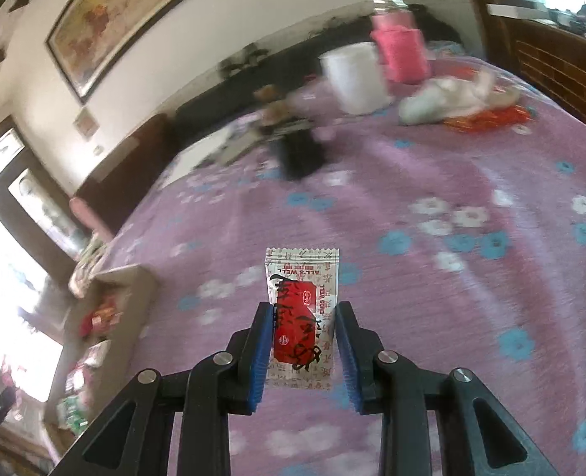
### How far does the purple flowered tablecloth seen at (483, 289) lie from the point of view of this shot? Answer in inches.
5.0

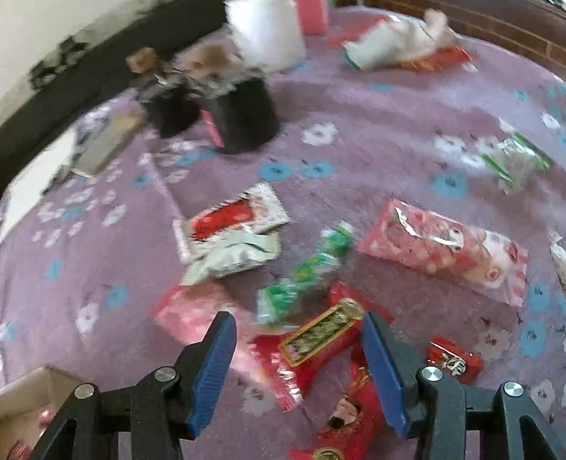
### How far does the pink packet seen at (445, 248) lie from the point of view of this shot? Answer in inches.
5.1

